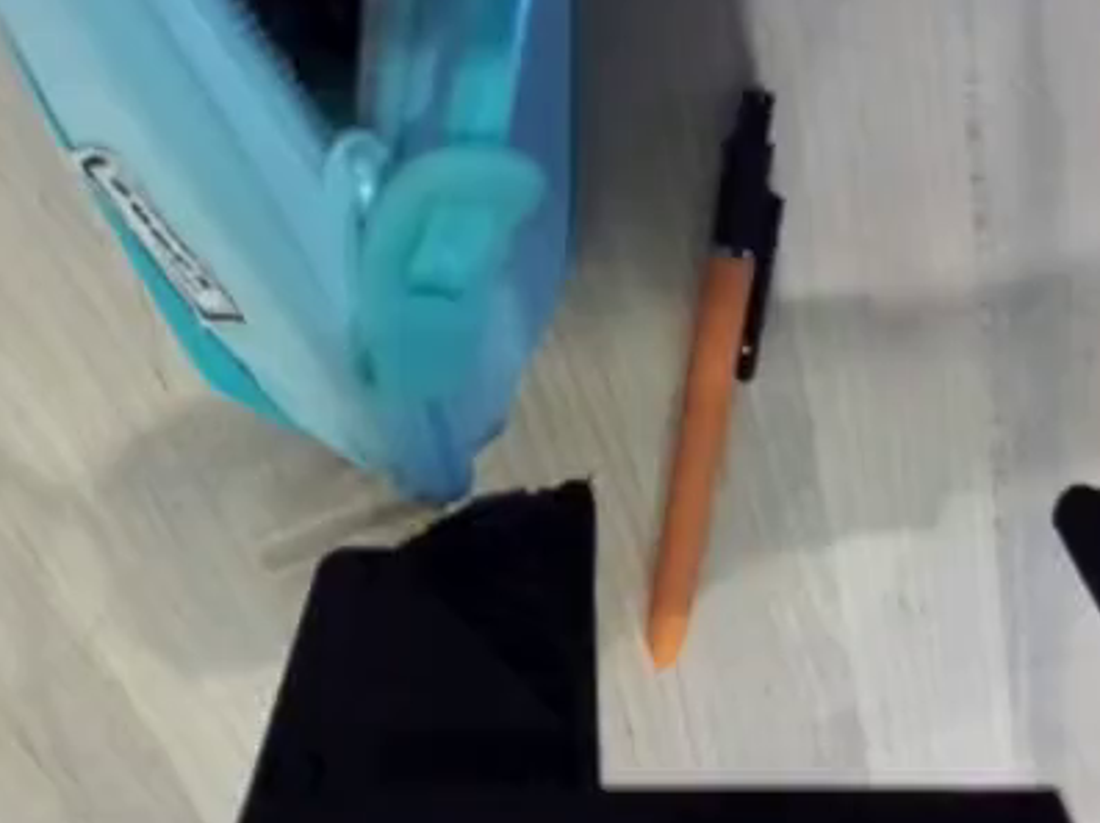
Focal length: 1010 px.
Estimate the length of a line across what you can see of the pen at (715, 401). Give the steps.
Actual span ≈ 14.4 cm
Opposite edges: (672, 663), (767, 91)
Span in pixels = √((767 - 672)² + (663 - 91)²) = 580 px
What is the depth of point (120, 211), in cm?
16.6
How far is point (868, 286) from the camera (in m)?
0.234
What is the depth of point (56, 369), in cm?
21.3
